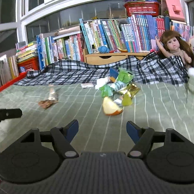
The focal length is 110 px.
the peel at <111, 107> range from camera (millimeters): 273
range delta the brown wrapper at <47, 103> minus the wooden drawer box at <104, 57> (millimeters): -288
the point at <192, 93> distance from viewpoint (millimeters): 269
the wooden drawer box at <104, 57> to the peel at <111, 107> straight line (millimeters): 432
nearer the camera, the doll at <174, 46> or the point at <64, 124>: point at <64, 124>
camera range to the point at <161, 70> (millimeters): 451
